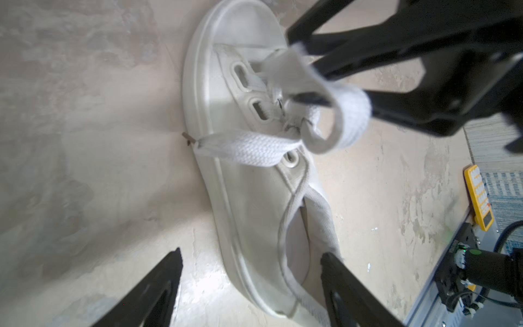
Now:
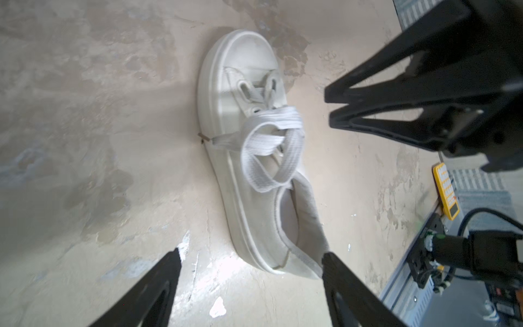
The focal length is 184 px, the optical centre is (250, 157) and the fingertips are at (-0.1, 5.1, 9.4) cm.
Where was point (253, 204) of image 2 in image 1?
[250, 231]
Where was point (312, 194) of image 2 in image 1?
[330, 216]
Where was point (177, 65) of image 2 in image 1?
[157, 44]
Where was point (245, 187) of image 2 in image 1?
[239, 207]
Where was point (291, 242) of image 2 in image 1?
[300, 288]
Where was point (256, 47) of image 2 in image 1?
[257, 18]
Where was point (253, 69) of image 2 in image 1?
[252, 48]
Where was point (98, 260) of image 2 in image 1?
[41, 302]
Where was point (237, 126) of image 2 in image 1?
[229, 123]
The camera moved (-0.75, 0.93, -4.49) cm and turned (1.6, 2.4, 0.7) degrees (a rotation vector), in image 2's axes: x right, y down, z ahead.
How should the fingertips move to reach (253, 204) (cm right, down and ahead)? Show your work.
Same point in image 1: (250, 231)
Lens distortion: small
Corrected for the turn = (250, 231) rotated by (-1.6, -2.4, -0.7) degrees = (243, 237)
Shift in y = 237 - 204 = 33 px
Pixels from centre = 237 - 157 = 80 px
Depth = (focal length * move down - pixels from centre * move ahead) / shift = (184 * 0.93 - 80 * (-4.49)) / 33 = (171.12 - (-359.2)) / 33 = 530.32 / 33 = 16.1 cm
Right of the camera: about 0.2 cm
Down from the camera: about 3.9 cm
Offset = (right, down, depth) - fingertips = (0.2, 3.9, 16.1) - (-0.1, 5.1, 9.4) = (0.3, -1.2, 6.7) cm
Between the fingers? no
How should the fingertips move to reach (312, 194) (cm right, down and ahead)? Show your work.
Same point in image 1: (330, 216)
Lens distortion: small
Corrected for the turn = (330, 216) rotated by (-1.6, -2.4, -0.7) degrees = (322, 220)
Shift in y = 220 - 194 = 26 px
Pixels from centre = 220 - 157 = 63 px
Depth = (focal length * move down - pixels from centre * move ahead) / shift = (184 * 0.93 - 63 * (-4.49)) / 26 = (171.12 - (-282.87)) / 26 = 453.99 / 26 = 17.5 cm
Right of the camera: about 5.9 cm
Down from the camera: about 3.2 cm
Offset = (right, down, depth) - fingertips = (5.9, 3.2, 17.5) - (-0.1, 5.1, 9.4) = (6.0, -1.9, 8.1) cm
Between the fingers? no
